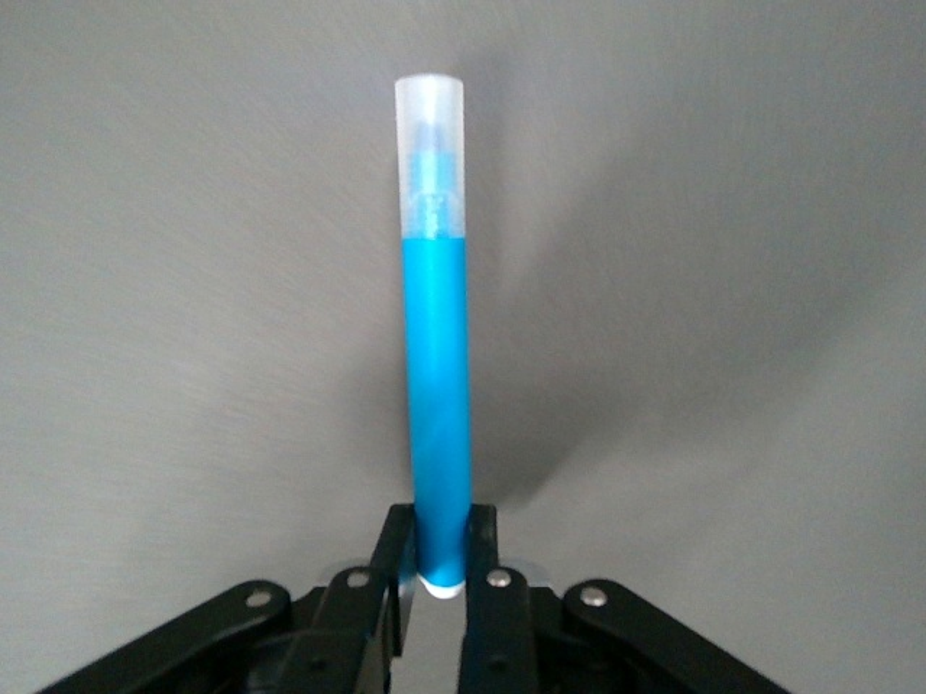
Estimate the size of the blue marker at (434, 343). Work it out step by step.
Physical size ~ 13.2 cm
Edges: (429, 75), (440, 595)
Apparent size = sqrt((440 - 429)**2 + (595 - 75)**2) = 520 px
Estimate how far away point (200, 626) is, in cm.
10.5
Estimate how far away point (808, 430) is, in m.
0.185
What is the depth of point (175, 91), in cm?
14.5
